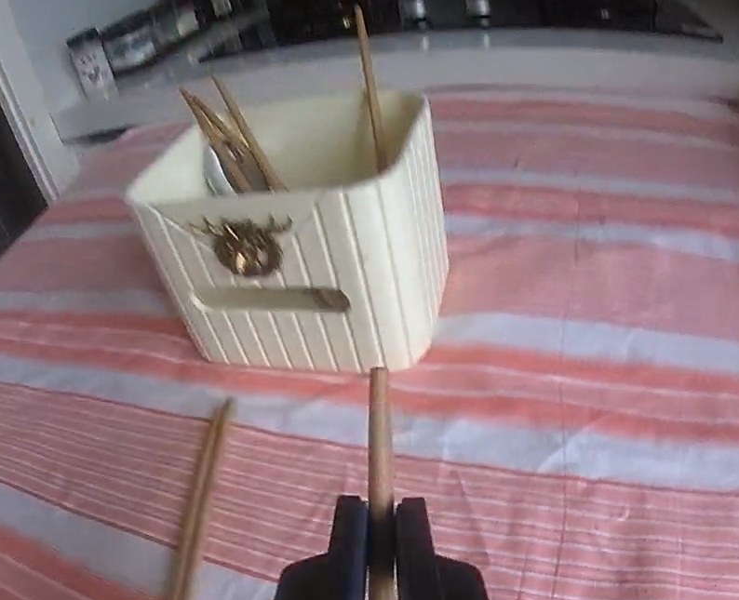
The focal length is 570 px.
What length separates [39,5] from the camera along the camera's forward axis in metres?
0.74

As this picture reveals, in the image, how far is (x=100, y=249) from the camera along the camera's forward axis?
0.52 meters

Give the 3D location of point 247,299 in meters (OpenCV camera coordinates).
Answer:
(-0.069, -0.001, 0.320)

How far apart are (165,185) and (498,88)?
447 mm

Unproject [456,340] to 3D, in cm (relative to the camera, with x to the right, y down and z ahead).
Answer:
(5.2, 2.4, 33.9)

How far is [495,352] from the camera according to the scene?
325 mm

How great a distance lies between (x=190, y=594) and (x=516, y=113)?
54.3 centimetres

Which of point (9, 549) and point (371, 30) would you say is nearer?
point (9, 549)

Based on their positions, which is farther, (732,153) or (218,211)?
(732,153)

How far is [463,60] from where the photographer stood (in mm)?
629

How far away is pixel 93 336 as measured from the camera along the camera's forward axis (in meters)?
0.41

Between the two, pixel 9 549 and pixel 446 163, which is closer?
pixel 9 549

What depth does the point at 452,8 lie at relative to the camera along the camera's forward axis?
78.0 cm

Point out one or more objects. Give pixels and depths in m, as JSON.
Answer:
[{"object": "basket", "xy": [314, 276], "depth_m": 0.292}]

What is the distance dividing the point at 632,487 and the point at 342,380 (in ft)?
0.57

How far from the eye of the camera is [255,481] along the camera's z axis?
290 mm

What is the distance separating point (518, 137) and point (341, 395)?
13.59 inches

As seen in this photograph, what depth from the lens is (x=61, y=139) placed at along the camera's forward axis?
834mm
